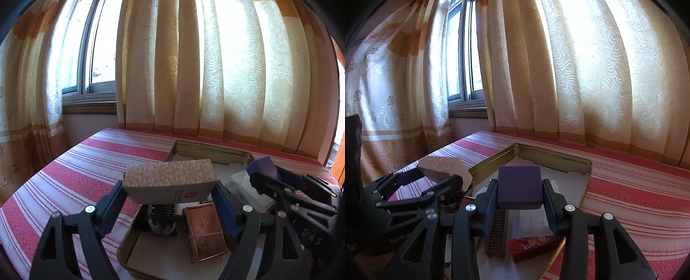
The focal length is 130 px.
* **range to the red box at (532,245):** 11.5 centimetres.
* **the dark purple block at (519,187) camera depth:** 10.9 centimetres.
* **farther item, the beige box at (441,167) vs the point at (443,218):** The beige box at (441,167).
